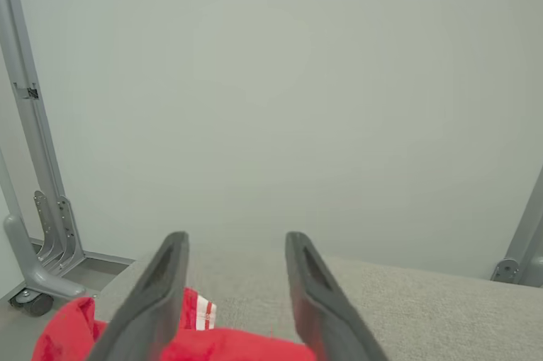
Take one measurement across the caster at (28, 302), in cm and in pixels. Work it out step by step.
Physical size ≈ 8.9 cm
Opposite edges: (11, 298), (50, 308)
Apparent size = √((50 − 11)² + (308 − 298)²) = 40 px
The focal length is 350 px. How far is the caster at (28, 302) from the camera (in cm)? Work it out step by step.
Depth = focal length × physical size / apparent size = 350 × 8.9 / 40 = 77.9 cm
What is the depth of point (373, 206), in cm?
64.1
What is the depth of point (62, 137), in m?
0.79
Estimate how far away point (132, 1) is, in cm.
60.3
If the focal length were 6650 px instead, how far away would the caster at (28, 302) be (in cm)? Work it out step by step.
Depth = focal length × physical size / apparent size = 6650 × 8.9 / 40 = 1479.6 cm
